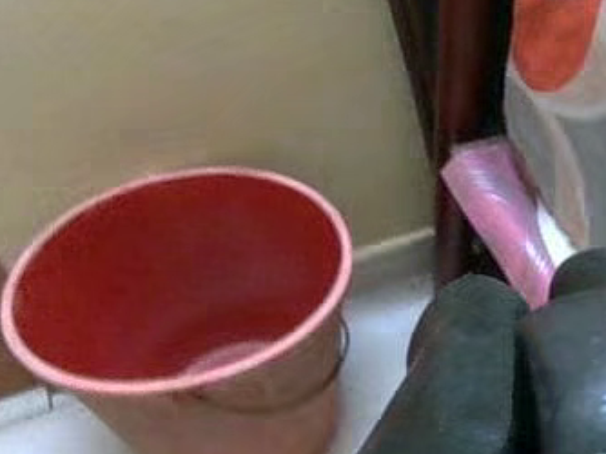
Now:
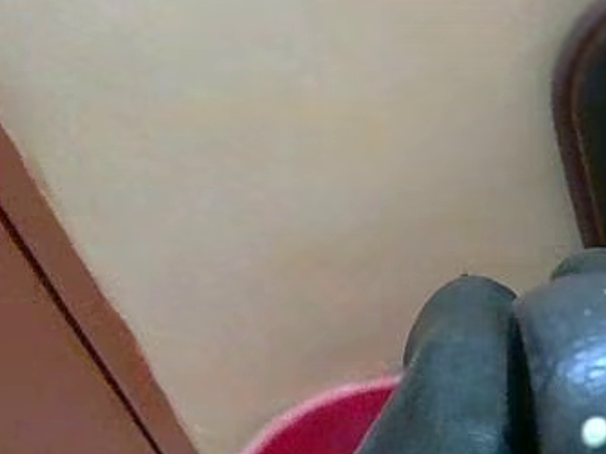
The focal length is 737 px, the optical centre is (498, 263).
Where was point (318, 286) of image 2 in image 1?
[114, 56]
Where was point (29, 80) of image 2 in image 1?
out of view
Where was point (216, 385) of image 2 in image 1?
[2, 163]
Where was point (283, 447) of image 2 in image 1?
[84, 231]
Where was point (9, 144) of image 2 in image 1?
out of view
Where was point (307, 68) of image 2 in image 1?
out of view
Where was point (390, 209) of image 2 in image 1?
out of view
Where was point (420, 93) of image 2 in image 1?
out of view
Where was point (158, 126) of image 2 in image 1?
out of view
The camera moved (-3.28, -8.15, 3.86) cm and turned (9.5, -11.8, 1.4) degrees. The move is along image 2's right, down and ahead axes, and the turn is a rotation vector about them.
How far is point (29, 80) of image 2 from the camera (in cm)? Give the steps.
In image 1: out of view, so can't triangulate
Depth ≈ 50.4 cm
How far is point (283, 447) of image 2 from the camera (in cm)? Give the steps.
In image 1: (84, 231)
Lens distortion: small
Without the rotation = (84, 231) rotated by (-9.5, 11.8, -1.4) degrees = (264, 359)
Shift in y = 359 - 447 = -88 px
Pixels from centre = 359 - 263 = 96 px
Depth = (focal length * move down - pixels from centre * move ahead) / shift = (737 * (-8.15) - 96 * 3.86) / (-88) = (-6006.55 - 370.56) / (-88) = -6377.11 / (-88) = 72.5 cm
